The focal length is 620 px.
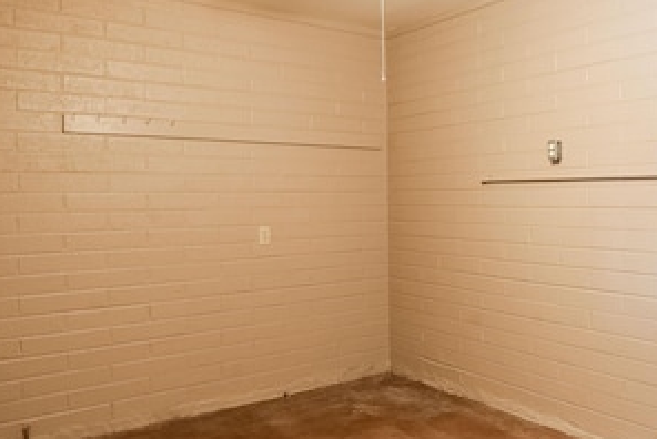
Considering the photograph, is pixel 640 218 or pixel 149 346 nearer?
pixel 640 218

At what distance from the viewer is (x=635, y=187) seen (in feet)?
9.41

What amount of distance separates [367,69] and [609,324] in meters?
2.63

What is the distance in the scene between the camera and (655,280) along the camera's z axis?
2780 mm

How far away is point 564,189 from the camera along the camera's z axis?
329 cm

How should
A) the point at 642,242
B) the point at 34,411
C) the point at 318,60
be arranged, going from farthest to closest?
the point at 318,60 → the point at 34,411 → the point at 642,242

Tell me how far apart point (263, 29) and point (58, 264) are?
6.22 ft

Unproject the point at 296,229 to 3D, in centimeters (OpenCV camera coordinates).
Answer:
(-18, 7, 447)

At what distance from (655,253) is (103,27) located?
10.8 ft

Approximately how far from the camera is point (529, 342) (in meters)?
3.57

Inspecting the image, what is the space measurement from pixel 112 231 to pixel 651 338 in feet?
10.0

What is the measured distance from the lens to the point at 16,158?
3.73 metres

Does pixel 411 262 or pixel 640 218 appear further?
pixel 411 262

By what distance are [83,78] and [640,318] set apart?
130 inches

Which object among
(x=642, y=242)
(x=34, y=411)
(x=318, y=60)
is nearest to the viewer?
(x=642, y=242)

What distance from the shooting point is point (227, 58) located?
4.24 m

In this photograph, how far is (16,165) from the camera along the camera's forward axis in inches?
147

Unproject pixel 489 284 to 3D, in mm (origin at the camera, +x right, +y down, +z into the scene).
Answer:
(1042, 422, 3860)

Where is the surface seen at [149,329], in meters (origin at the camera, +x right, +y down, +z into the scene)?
(-1.01, 0.66, 4.05)

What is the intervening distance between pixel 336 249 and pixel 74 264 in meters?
1.62

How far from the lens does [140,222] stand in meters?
4.02

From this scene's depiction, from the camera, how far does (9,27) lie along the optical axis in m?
3.71
